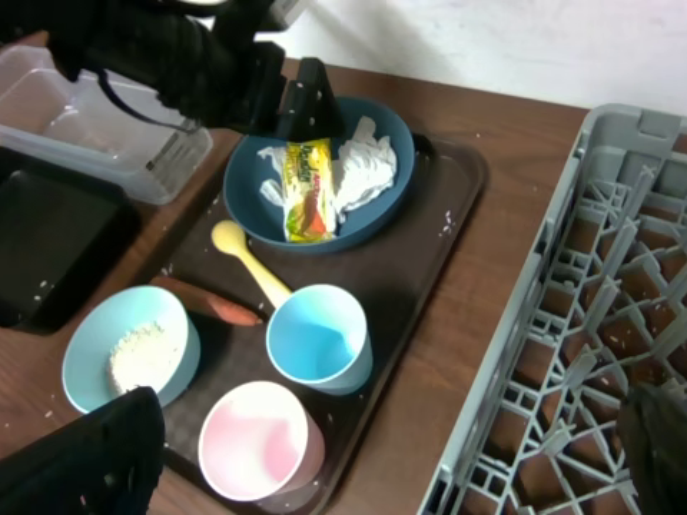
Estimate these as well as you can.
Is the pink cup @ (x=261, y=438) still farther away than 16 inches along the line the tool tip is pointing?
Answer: no
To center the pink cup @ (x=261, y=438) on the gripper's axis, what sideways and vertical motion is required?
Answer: left 8.4 centimetres, down 17.6 centimetres
